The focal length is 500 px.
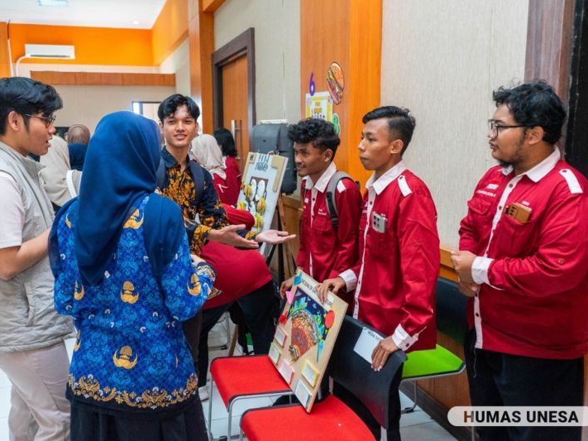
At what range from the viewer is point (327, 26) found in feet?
10.4

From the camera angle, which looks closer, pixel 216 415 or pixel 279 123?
pixel 216 415

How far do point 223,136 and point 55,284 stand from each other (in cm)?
340

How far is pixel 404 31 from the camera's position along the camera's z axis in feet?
9.09

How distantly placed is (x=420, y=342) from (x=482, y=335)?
0.31 meters

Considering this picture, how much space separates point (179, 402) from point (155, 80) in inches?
390

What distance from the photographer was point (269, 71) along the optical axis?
4704 millimetres

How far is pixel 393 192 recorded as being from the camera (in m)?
1.90

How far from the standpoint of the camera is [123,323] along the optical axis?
4.26ft

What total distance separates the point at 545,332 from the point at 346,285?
80 centimetres

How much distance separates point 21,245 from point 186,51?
7.65 metres

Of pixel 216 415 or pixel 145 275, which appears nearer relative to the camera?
pixel 145 275

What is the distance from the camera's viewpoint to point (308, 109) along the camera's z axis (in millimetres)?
3504

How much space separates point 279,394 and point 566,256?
1.18m

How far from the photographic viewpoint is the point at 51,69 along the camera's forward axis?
10847 millimetres

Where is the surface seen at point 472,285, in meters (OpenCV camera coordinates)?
(0.59, 0.21, 1.66)

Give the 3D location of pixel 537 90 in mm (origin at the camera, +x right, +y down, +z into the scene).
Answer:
(733, -390, 1520)

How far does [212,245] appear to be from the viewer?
250 centimetres

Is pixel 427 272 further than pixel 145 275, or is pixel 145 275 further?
pixel 427 272

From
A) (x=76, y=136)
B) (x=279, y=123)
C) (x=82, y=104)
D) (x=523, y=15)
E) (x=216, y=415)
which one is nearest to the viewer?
(x=523, y=15)

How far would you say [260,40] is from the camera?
4.92 m

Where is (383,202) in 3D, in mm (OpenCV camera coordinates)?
(344, -70, 1940)

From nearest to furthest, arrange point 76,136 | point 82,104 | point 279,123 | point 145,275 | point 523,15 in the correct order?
point 145,275 → point 523,15 → point 279,123 → point 76,136 → point 82,104
